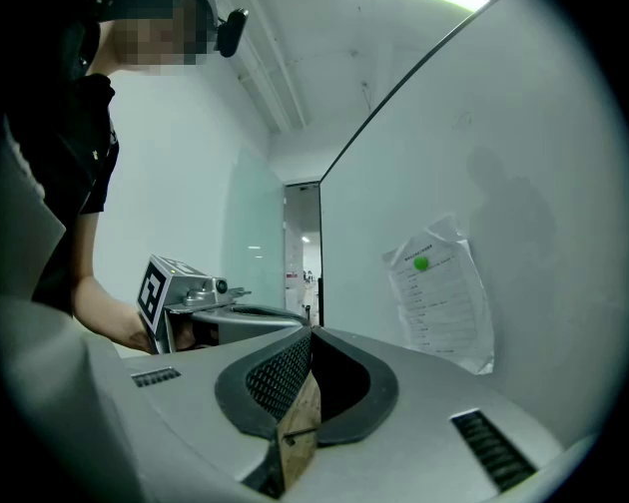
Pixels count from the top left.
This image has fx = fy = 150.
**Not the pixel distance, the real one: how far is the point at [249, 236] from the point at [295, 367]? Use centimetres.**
135.4 centimetres

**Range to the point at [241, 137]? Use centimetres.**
135.9 centimetres

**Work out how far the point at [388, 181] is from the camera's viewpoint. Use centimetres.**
36.9 centimetres

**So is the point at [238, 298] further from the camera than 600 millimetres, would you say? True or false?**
True

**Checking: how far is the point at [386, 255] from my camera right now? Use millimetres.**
370 millimetres

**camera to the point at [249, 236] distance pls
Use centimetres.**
128.6 centimetres

